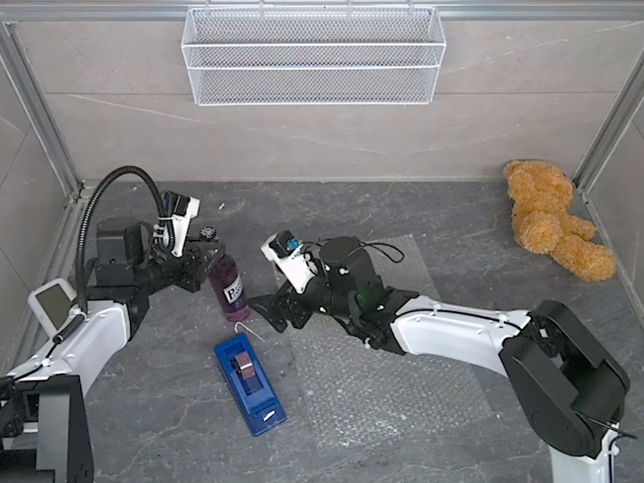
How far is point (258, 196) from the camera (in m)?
1.22
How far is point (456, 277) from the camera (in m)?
1.07
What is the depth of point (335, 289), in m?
0.75
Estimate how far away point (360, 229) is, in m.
1.15
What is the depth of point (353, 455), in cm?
84.9
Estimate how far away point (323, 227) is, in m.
1.16
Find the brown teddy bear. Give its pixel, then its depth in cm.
(545, 227), 94.9 cm
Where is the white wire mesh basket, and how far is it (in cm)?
(387, 70), 100.6 cm
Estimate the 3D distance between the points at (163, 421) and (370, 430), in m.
0.34
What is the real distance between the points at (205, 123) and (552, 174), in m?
0.73
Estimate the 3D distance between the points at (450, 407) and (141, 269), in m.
0.55
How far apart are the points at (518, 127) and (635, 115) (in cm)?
22.5
